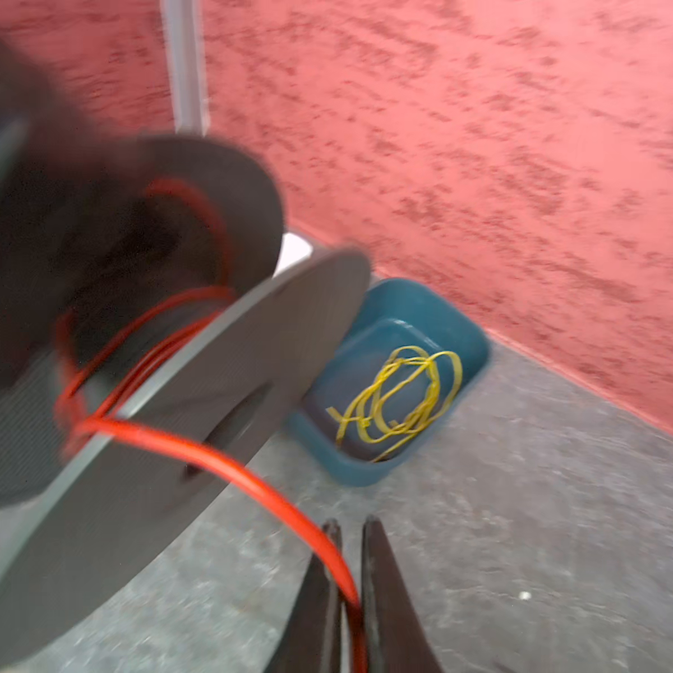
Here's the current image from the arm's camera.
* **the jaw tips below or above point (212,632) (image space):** Above.
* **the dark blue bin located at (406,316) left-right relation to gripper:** Right.
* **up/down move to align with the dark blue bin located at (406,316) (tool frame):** Down 13.1 cm.
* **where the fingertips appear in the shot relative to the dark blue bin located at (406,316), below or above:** Below.
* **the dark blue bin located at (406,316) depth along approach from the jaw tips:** 40.0 cm.
